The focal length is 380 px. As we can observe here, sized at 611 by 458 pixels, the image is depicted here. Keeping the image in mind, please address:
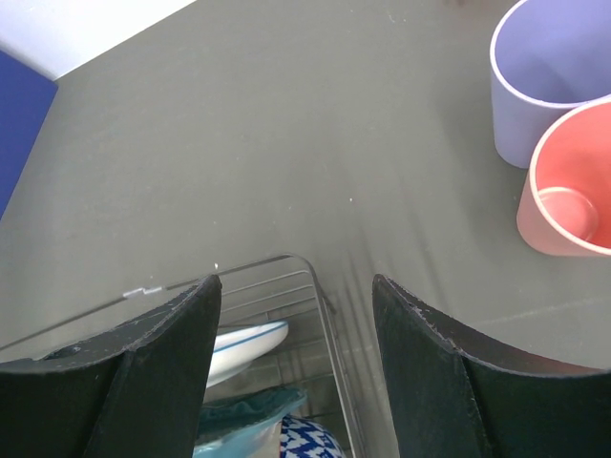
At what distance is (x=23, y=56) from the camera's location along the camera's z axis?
0.572 m

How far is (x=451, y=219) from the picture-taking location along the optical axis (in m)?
0.344

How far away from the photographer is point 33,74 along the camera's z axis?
0.580 metres

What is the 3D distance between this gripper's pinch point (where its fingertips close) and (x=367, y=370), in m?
0.226

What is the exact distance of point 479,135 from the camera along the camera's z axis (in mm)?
353

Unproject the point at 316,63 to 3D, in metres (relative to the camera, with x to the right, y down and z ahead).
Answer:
(0.013, -0.200, 0.440)

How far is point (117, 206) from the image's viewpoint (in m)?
0.503

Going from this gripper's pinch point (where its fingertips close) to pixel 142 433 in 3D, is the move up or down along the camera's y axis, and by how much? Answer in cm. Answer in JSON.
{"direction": "down", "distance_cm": 2.1}

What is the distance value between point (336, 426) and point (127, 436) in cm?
30.9

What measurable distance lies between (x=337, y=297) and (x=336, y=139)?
0.169m

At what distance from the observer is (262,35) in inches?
18.95

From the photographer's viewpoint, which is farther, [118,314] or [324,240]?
[118,314]

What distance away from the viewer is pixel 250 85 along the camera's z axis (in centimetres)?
46.8

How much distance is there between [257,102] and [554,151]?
1.074 ft

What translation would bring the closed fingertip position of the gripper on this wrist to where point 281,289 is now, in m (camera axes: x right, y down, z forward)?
(-0.022, 0.040, 0.241)

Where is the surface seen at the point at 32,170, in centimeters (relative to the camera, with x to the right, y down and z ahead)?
(-43.4, -9.8, 58.9)

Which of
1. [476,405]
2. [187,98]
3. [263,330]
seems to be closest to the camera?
[476,405]

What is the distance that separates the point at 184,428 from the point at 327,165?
33.1 cm

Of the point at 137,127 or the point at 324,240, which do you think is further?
the point at 137,127

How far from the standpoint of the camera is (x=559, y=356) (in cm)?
29.0

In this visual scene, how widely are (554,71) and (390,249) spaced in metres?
0.193

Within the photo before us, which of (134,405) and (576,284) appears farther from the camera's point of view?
(576,284)

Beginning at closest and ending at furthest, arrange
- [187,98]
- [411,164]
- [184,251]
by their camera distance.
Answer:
[411,164] < [184,251] < [187,98]

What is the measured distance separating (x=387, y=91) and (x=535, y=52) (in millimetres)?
154

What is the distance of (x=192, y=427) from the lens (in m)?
0.110

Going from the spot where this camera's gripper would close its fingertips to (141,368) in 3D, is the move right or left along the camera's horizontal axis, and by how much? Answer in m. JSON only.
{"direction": "left", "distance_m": 0.029}

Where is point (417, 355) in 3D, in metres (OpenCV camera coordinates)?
(0.028, 0.031, 0.093)
